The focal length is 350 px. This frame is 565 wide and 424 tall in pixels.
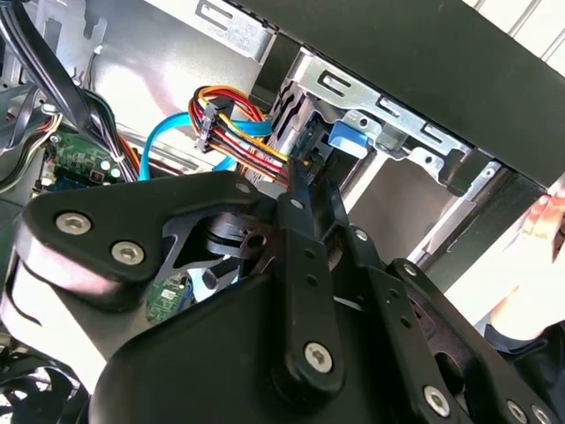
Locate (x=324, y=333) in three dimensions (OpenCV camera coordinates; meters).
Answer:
(0.009, 0.025, 0.070)

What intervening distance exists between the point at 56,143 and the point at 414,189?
11.06 inches

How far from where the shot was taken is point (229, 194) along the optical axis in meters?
0.105

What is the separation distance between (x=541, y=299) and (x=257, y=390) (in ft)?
1.543

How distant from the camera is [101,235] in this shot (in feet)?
0.233

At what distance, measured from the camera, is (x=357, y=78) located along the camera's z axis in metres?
0.126

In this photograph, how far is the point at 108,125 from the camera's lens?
0.224 metres

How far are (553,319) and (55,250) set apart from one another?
1.804 feet

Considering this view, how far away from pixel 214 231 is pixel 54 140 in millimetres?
248

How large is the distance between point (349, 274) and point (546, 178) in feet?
0.342

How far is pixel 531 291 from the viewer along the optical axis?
1.338 feet

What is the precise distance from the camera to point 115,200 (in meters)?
0.081

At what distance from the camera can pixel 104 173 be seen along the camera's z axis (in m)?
0.299

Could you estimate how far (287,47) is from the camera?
120 millimetres

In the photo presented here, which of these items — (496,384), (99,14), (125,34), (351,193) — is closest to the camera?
(496,384)

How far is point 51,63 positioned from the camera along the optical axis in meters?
0.158

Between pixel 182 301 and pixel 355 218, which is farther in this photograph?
pixel 182 301

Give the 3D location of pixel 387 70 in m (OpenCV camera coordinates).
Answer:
(0.037, -0.049, 0.121)

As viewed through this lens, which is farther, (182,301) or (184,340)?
(182,301)

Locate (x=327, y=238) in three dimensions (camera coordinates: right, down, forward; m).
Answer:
(0.017, 0.010, 0.129)

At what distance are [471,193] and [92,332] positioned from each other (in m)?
0.153

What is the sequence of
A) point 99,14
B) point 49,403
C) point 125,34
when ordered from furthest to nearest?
point 49,403 > point 125,34 > point 99,14

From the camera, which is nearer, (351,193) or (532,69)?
(532,69)
